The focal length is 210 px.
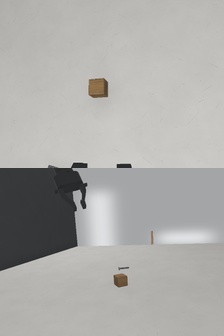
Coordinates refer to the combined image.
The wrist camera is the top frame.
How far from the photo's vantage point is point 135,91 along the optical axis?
14.77 inches

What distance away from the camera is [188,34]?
0.380 meters

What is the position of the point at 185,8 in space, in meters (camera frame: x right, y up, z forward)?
(0.135, 0.136, 0.395)

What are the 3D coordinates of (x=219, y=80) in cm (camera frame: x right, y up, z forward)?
(17.6, 0.6, 34.6)

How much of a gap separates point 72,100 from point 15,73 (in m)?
0.145

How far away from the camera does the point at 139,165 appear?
1.112ft

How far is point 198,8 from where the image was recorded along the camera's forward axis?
0.389m

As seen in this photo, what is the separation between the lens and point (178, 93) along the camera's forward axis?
1.168 ft

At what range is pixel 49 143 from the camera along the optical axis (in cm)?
38.8

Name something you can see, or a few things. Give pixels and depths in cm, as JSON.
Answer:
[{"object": "cube", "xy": [98, 88], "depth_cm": 36.4}]

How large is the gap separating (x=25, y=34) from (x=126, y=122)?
0.294 metres

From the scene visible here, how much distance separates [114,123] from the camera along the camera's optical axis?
368 mm

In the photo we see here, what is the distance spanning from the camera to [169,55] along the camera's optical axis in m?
0.378
